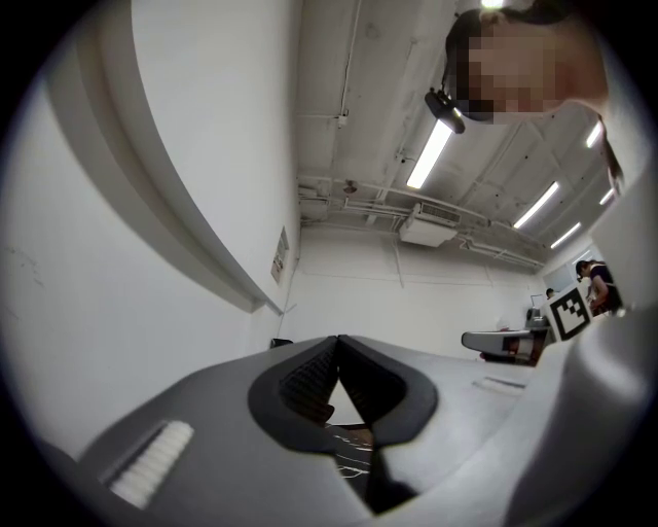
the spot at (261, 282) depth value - 1.08 meters
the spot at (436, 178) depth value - 2.00 meters
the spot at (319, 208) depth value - 2.33 meters
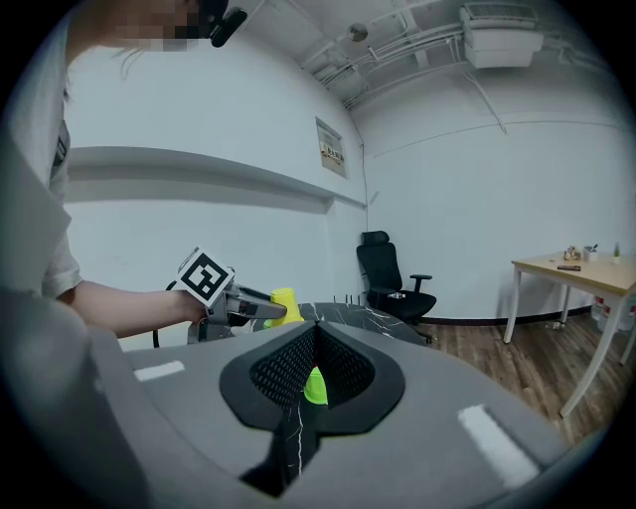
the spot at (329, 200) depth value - 1.30 meters
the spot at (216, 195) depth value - 0.65 meters
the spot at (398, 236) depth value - 1.57 meters
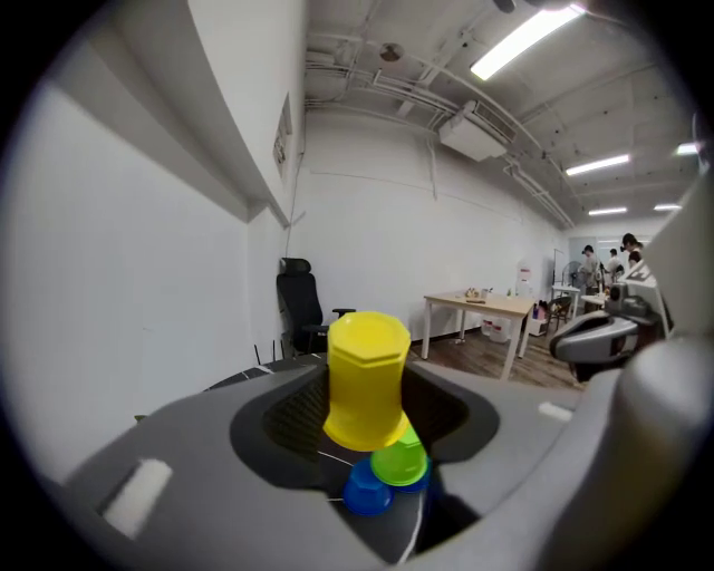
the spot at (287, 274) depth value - 1.34 meters
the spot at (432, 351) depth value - 1.93 meters
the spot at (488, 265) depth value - 2.34 meters
